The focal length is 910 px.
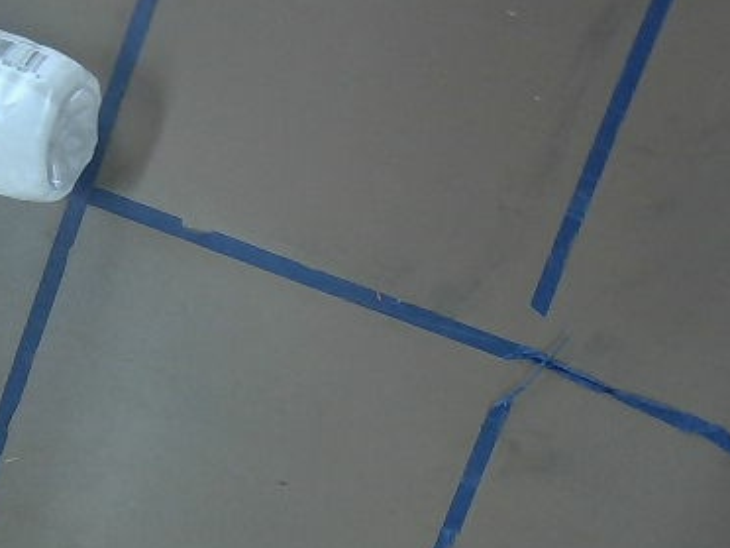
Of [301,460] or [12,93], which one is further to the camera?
[301,460]

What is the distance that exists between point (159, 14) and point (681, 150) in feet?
0.900

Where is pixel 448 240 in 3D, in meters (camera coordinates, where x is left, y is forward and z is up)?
(-0.043, 0.473, 0.017)

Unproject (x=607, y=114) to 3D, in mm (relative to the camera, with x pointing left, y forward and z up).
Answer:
(-123, 466, 80)

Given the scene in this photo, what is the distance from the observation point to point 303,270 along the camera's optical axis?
47.8cm

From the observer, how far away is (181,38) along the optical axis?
0.478 m

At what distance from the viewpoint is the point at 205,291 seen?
1.579ft

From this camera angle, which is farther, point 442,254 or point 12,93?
point 442,254

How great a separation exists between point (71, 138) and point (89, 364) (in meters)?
0.120

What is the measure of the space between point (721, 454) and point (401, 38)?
27.2 cm

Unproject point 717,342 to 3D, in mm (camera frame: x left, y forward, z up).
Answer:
(-183, 467, -36)

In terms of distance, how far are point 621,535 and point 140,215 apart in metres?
0.305

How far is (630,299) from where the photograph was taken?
46.9 centimetres

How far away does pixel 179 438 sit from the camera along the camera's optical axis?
48.5 cm

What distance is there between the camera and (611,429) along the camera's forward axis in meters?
0.472

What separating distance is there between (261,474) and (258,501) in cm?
1.5

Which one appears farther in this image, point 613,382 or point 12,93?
point 613,382

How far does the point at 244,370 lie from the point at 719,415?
25.0 cm

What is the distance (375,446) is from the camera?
47.9 cm

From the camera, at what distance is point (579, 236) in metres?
0.469

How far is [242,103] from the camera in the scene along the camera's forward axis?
0.477 m
